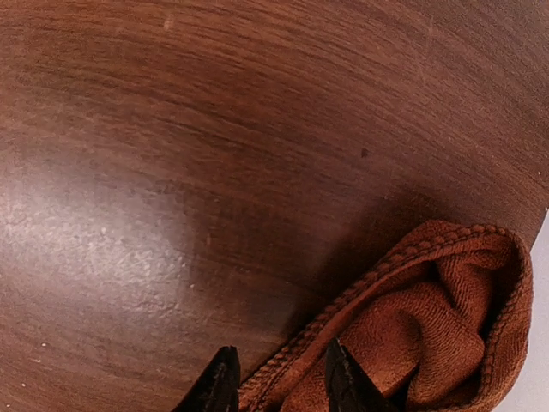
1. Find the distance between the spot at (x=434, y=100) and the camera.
88 millimeters
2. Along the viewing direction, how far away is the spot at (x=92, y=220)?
84 millimeters
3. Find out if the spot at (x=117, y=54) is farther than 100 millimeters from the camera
no
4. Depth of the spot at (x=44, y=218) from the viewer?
81 millimeters
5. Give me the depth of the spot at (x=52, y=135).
73 millimeters
